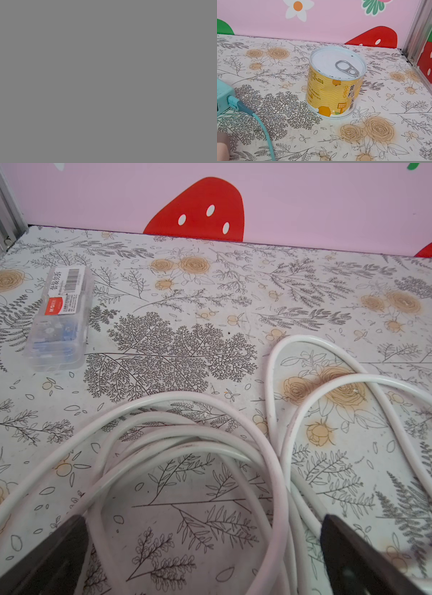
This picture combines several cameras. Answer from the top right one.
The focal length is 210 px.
Camera-to-mat at pixel (386, 138) range?
1) 405 mm
2) 174 mm
3) 265 mm
4) 114 mm
3
Depth estimate for the yellow can at pixel (335, 83), please.
1) 400 mm
2) 247 mm
2
Which is farther away in this picture, the spot at (362, 65) or the spot at (300, 23)?
1) the spot at (362, 65)
2) the spot at (300, 23)
2
Which sits further from the lens, the spot at (295, 28) or the spot at (220, 63)?
1) the spot at (220, 63)
2) the spot at (295, 28)
2
distance camera the spot at (358, 12)
1) 838 mm
2) 465 mm
3) 1509 mm
2
